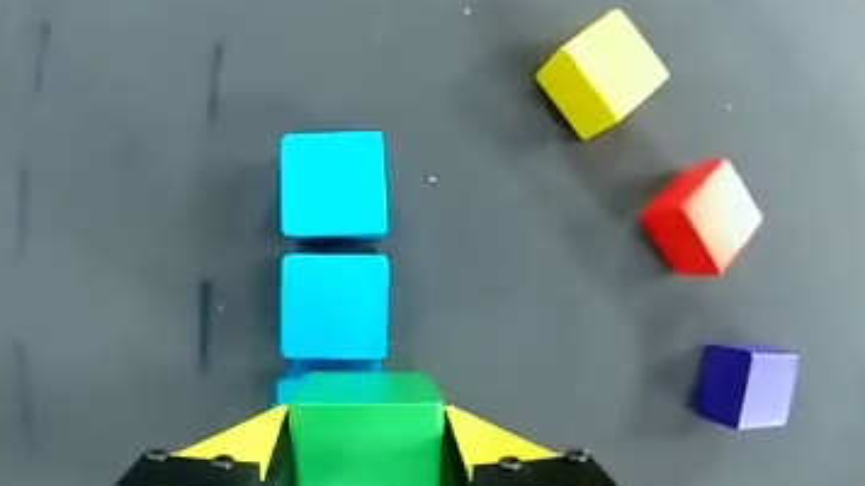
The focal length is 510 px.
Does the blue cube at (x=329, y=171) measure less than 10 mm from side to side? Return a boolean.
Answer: False
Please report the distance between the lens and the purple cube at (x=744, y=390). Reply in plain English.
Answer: Looking through the camera, the purple cube at (x=744, y=390) is about 140 mm away.
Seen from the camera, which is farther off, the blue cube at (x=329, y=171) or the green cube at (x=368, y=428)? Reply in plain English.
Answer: Of the pair the blue cube at (x=329, y=171) and the green cube at (x=368, y=428), the one farther out is the blue cube.
